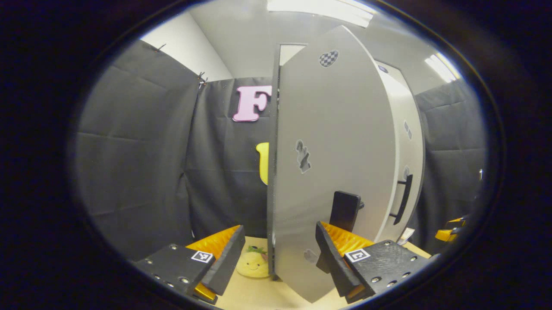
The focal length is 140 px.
Operator: What's the camera depth reading for point (288, 142) (mm)? No need to be exact.
Robot: about 309 millimetres
Operator: Depth estimate for point (165, 146), please. Measure in mm. No need to be exact.
Robot: about 685 millimetres
Operator: What's the camera's distance to point (166, 167) (mm)? No need to be exact.
Robot: about 679 millimetres
Operator: What is the distance between the camera and point (183, 105) (mm)? No need to be exact.
Robot: about 832 millimetres
Operator: 500 millimetres: is point (271, 190) farther than that from the camera? Reply YES or NO.
Robot: NO
